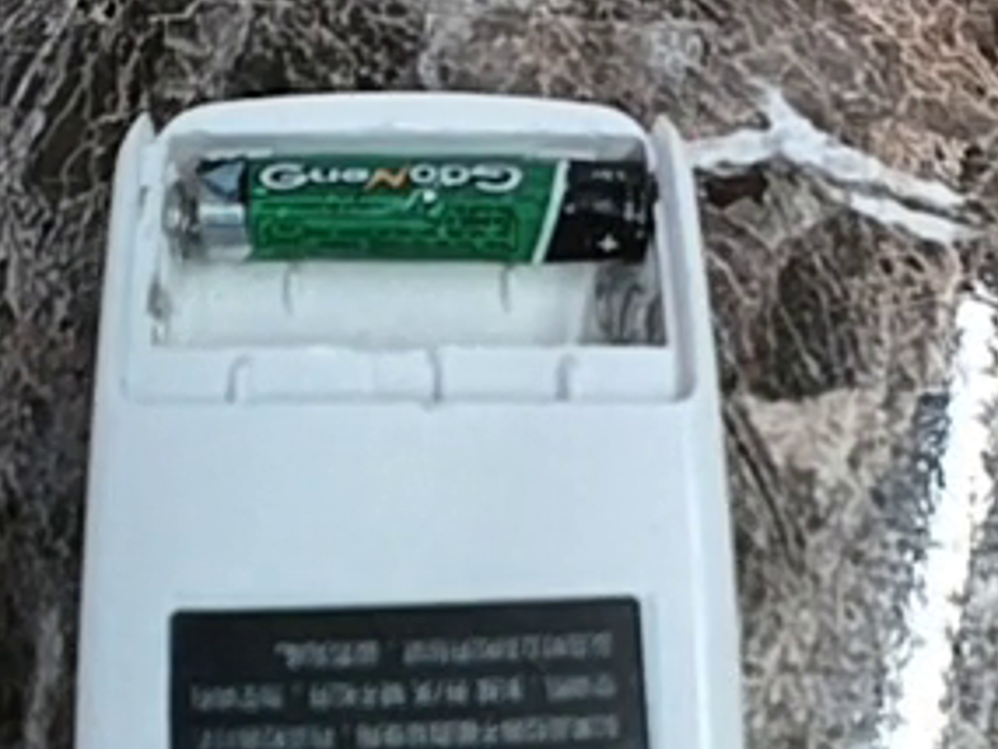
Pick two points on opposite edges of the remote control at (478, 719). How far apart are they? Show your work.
Actual size ≈ 5.2 cm
Endpoints: (78, 719), (740, 719)
Size in the image = 740 - 78 = 662 px
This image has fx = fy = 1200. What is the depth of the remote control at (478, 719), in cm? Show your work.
Depth = focal length * actual size / size in the image = 1200 * 5.2 / 662 = 9.4 cm
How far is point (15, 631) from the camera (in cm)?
13.8
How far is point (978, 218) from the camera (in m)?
0.144
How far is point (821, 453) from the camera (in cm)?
13.9
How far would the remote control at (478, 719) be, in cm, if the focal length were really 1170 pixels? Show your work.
Depth = focal length * actual size / size in the image = 1170 * 5.2 / 662 = 9.2 cm
